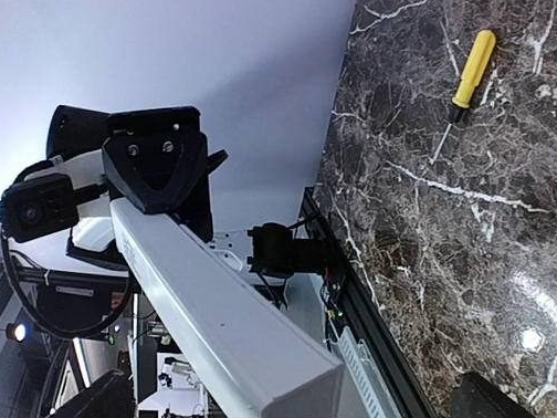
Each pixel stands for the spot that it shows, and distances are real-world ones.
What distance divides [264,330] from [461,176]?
0.322 meters

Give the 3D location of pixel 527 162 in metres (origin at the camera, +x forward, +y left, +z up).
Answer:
(0.265, -0.206, 0.039)

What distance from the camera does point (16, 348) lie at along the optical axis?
11.569 feet

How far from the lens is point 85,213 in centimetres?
23.6

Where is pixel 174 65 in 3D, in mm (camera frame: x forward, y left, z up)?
(670, 201, 272)

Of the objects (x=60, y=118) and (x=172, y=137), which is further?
(x=60, y=118)

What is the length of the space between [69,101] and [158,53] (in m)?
0.207

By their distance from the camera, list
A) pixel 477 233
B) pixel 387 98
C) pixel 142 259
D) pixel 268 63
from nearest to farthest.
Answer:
pixel 142 259
pixel 477 233
pixel 387 98
pixel 268 63

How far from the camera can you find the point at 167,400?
11.007 ft

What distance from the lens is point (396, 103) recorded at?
19.30 inches

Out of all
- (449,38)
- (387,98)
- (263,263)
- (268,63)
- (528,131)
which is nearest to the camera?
(528,131)

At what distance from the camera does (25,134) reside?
66.7 cm

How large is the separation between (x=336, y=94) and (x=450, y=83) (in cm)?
36.0

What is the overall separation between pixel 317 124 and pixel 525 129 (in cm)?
52.6

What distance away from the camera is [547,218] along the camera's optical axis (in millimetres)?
242

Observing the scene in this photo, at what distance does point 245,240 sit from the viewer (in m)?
0.630

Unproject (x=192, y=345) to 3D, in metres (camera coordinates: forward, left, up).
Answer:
(0.104, 0.025, -0.040)

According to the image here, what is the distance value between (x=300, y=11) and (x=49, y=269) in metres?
0.837

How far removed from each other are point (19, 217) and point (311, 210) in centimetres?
64.2

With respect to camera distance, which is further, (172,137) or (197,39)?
(197,39)

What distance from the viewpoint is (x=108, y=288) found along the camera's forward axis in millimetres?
901

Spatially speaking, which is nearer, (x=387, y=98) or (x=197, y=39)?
(x=387, y=98)

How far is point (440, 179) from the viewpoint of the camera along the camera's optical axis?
1.265 ft
